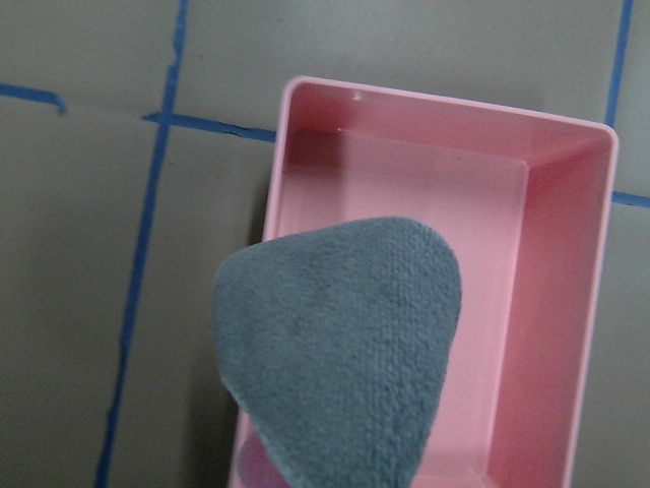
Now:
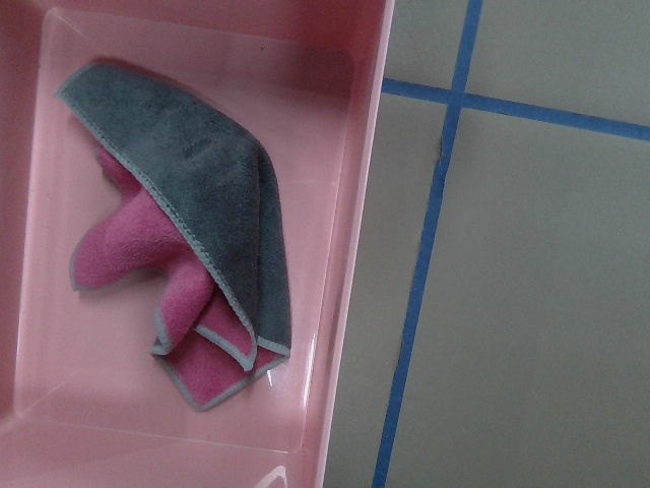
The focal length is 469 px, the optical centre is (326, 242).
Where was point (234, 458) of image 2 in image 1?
[440, 487]
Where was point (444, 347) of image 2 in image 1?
[592, 384]
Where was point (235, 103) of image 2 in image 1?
[436, 199]
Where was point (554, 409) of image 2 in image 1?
out of view
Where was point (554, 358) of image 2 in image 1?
out of view
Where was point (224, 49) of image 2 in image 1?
[429, 158]
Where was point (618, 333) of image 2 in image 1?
out of view
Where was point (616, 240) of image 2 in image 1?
out of view
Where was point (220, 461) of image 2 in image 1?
out of view
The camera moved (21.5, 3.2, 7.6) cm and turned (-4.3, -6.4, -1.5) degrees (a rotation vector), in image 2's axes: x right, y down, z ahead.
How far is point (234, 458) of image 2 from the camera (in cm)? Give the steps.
In image 1: (440, 487)
Lens distortion: small
Corrected for the turn = (440, 487) rotated by (4.3, 6.4, 1.5) degrees = (486, 454)
Parallax in x = 486 - 234 = 252 px
Pixels from centre = 486 - 326 = 160 px
Depth = (focal length * move right - pixels from centre * move ahead) / parallax = (469 * 21.5 - 160 * 7.6) / 252 = (10083.5 - 1216) / 252 = 8867.5 / 252 = 35.2 cm
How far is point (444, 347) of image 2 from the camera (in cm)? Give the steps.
In image 1: (592, 384)
Lens distortion: small
Corrected for the turn = (592, 384) rotated by (4.3, 6.4, 1.5) degrees = (656, 363)
Parallax in x = 656 - 444 = 212 px
Pixels from centre = 656 - 326 = 330 px
Depth = (focal length * move right - pixels from centre * move ahead) / parallax = (469 * 21.5 - 330 * 7.6) / 212 = (10083.5 - 2508) / 212 = 7575.5 / 212 = 35.7 cm
